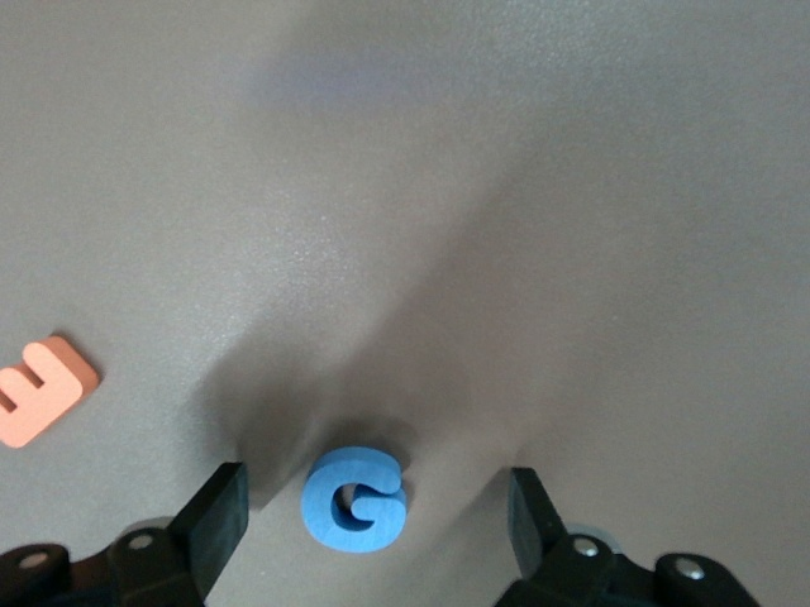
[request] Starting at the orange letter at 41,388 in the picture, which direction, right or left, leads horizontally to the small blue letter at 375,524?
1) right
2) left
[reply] 1)
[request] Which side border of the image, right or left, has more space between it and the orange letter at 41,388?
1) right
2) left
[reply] 1)
